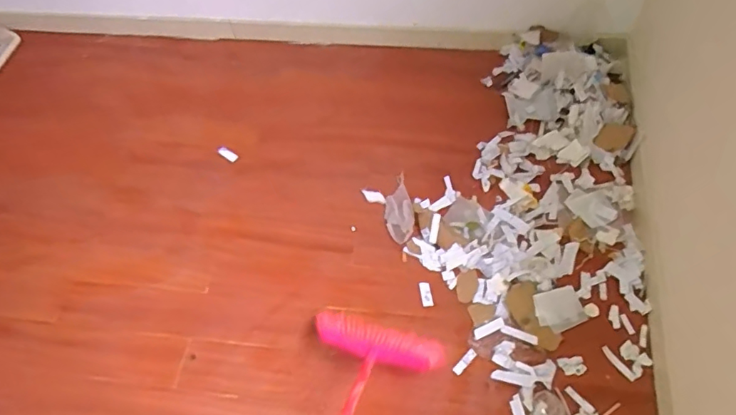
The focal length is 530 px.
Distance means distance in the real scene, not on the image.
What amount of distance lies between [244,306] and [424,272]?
1.686 ft

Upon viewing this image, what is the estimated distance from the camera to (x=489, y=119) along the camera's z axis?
1763mm

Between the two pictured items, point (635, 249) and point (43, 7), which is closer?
point (635, 249)

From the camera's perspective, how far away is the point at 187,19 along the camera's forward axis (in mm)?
2081

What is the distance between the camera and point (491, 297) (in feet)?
4.644

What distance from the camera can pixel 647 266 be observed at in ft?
4.620

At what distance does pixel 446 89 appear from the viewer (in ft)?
6.064

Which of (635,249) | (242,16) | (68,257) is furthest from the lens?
(242,16)

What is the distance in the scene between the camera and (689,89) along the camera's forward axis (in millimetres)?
1566

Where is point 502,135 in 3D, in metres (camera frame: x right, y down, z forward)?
(0.446, -0.237, 1.719)

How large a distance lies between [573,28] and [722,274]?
1.008 metres

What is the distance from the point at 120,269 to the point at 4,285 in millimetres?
350

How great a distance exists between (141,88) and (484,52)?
125.2cm

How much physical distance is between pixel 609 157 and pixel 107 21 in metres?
1.914

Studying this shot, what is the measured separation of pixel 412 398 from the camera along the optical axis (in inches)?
51.17

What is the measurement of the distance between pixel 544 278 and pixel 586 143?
49.0 centimetres

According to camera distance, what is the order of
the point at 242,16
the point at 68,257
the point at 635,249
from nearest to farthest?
the point at 635,249 < the point at 68,257 < the point at 242,16

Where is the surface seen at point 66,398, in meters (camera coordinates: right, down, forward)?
(-0.778, 0.495, 1.413)

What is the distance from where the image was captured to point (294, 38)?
81.31 inches

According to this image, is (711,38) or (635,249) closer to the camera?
(635,249)

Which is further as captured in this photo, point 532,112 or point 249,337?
point 532,112

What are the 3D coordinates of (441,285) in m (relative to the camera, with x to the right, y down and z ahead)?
(0.206, 0.218, 1.462)

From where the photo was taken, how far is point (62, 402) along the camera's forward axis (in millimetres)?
1410
